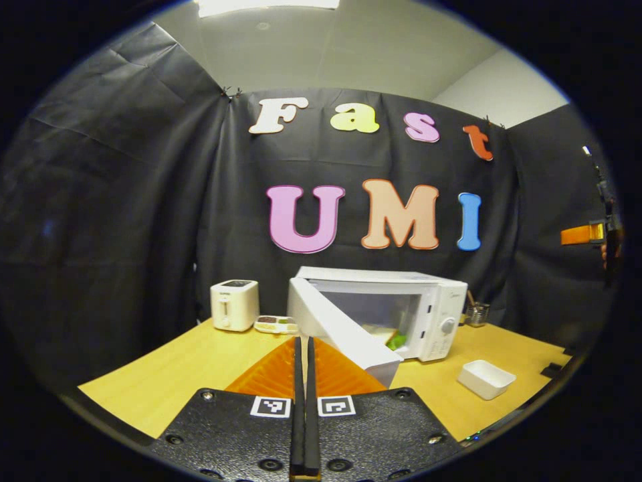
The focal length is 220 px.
Input: What's the distance from my viewpoint to the surface at (164,167)?
Output: 566 millimetres
Input: What's the distance from my viewpoint to the surface at (402,116)?
Output: 874 millimetres
Input: What's the distance from my viewpoint to the surface at (342,394)?
Output: 74 millimetres
